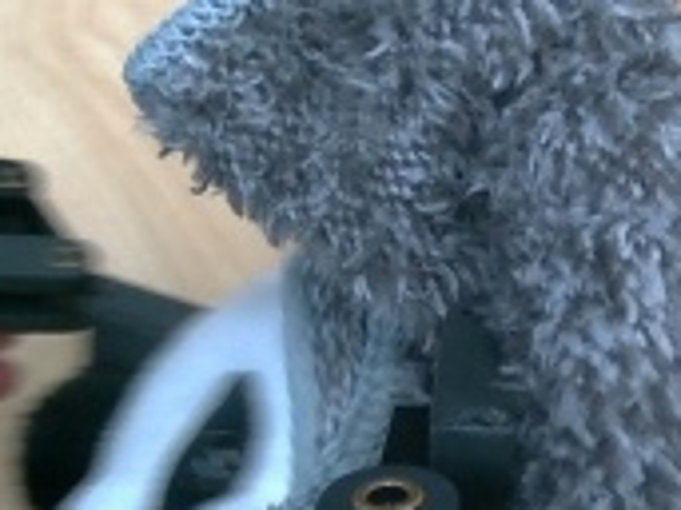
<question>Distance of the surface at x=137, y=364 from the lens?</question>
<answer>17.8 centimeters</answer>
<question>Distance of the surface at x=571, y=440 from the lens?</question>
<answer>7.5 centimeters</answer>
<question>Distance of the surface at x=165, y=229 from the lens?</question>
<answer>28.0 centimeters</answer>
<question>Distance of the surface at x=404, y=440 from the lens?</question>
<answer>8.7 centimeters</answer>
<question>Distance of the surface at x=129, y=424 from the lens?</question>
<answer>15.8 centimeters</answer>
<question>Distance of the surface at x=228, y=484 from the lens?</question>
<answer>14.4 centimeters</answer>
